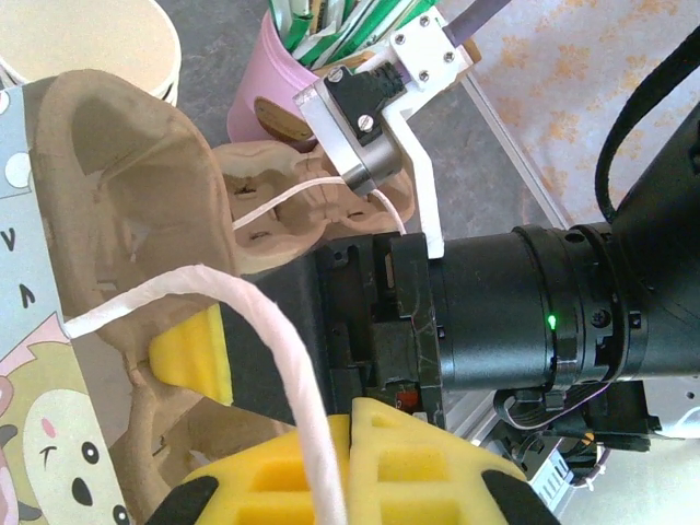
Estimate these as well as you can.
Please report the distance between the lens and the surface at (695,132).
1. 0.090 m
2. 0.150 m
1.
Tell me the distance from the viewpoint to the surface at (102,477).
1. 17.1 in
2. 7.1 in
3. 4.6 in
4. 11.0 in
3.
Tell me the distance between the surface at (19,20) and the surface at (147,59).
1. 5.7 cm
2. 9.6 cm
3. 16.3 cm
1.
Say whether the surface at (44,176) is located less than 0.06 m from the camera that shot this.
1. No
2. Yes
1.
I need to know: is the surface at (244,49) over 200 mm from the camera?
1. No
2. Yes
2.
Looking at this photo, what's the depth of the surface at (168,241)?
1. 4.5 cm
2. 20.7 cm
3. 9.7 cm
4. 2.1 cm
2.
